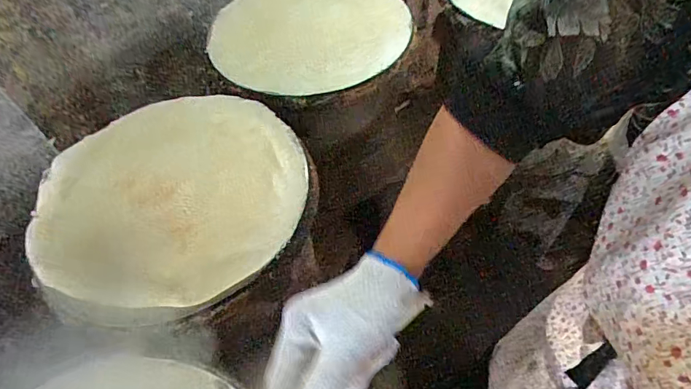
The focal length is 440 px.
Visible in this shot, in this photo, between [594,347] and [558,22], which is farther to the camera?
[594,347]

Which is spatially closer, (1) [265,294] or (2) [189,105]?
(1) [265,294]

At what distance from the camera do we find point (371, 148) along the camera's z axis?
884mm

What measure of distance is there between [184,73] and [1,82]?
356 millimetres

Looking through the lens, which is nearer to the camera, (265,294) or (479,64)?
(479,64)

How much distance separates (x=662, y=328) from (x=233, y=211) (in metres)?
0.491

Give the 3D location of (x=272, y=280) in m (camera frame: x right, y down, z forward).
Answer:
(-0.093, 0.110, 0.552)

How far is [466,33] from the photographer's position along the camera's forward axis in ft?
2.685

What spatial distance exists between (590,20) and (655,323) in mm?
188

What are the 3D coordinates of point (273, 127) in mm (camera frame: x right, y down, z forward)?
(-113, -107, 688)

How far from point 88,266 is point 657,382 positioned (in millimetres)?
601

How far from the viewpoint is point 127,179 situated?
655 mm

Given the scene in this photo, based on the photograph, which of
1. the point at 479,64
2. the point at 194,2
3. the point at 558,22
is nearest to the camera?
the point at 558,22

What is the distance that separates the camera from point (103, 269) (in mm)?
558

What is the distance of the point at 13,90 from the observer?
782 millimetres

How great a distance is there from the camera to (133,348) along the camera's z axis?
1.639 feet

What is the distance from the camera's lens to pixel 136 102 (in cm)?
98.7

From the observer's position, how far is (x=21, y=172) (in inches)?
28.86

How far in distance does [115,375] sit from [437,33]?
0.760m

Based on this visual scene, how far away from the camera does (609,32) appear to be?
0.267 metres

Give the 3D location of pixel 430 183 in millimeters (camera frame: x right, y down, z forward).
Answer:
(76, -10, 389)

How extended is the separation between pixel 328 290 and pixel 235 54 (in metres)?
0.818

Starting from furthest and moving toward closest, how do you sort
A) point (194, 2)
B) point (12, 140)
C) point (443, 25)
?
point (194, 2), point (443, 25), point (12, 140)
